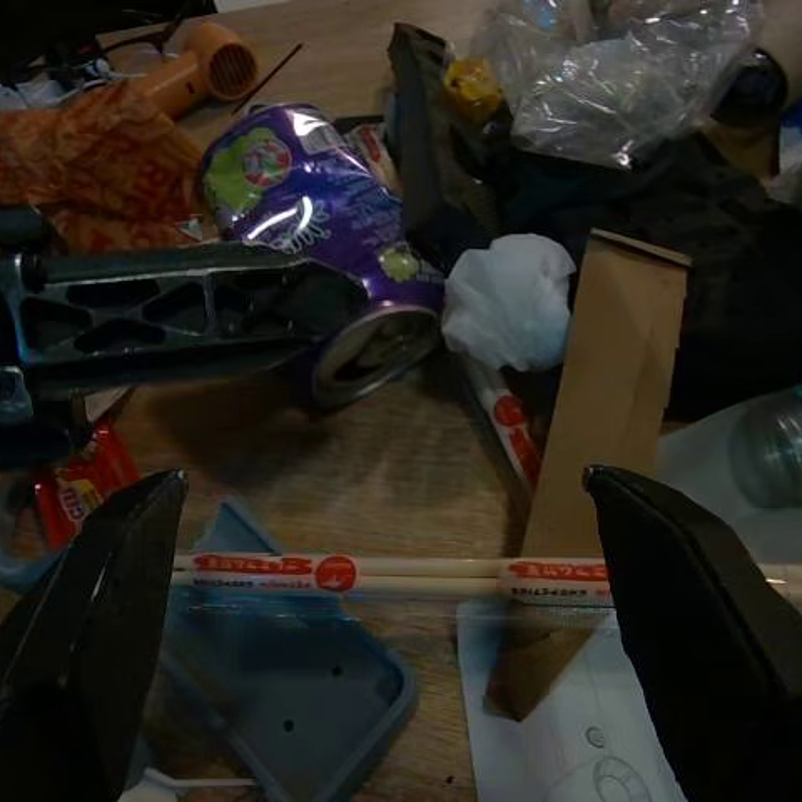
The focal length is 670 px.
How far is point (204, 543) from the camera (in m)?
0.195
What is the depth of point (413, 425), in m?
0.221
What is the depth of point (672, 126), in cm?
20.3
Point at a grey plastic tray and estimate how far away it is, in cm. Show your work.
Location: (288, 677)
Edges: (190, 588), (371, 766)
Size in pixels = √((371 - 190)² + (766 - 588)²) = 254 px
Physical size ≈ 6.3 cm
Distance = focal length × physical size / size in pixels = 670 × 6.3 / 254 = 16.6 cm
